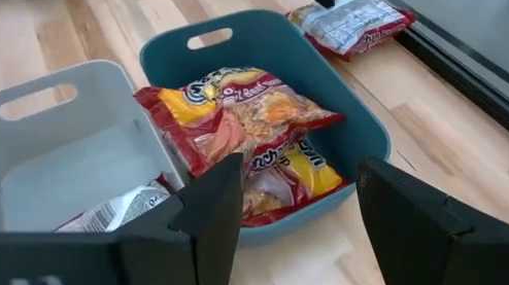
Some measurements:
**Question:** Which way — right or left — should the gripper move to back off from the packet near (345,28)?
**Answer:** left

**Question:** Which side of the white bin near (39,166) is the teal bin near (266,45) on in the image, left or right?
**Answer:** right

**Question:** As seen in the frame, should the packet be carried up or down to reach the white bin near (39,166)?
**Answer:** down

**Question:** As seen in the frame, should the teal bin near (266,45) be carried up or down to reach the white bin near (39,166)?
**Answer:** down

